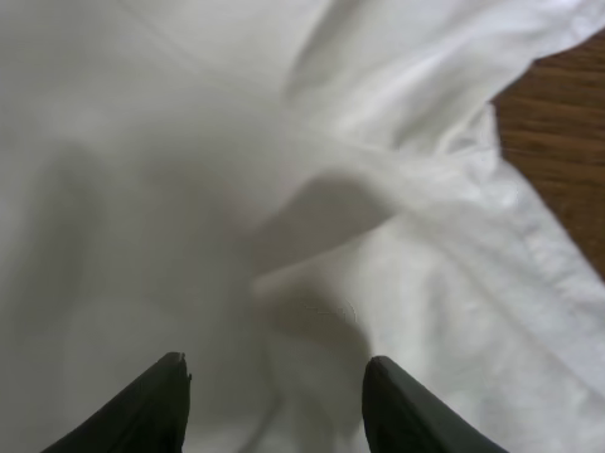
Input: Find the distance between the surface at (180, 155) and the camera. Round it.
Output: About 12 cm
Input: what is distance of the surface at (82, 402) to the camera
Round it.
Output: About 11 cm
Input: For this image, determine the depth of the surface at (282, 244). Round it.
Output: About 12 cm
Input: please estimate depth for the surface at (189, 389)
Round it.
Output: About 11 cm
